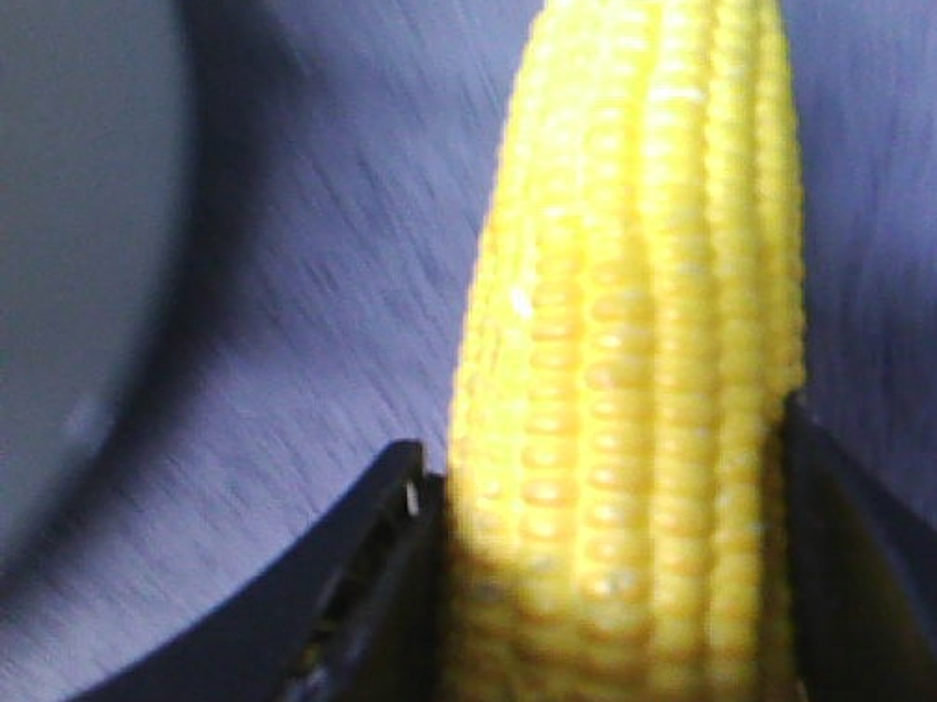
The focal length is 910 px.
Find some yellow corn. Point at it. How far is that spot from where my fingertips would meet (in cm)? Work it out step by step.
Where the fingertips would meet: pixel (612, 504), depth ≈ 11.7 cm
Yellow corn: pixel (618, 582), depth ≈ 8.7 cm
Ahead = object depth - fingertip depth = 8.7 - 11.7 = -3.0 cm
Right of the fingertips ≈ 0.0 cm
Down from the fingertips ≈ -0.1 cm
Straight-line distance = √(ahead² + right² + down²) = √((-3.0)² + 0.0² + (-0.1)²) = 3.0 cm
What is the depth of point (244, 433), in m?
0.222
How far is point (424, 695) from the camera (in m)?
0.064
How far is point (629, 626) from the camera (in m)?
0.085
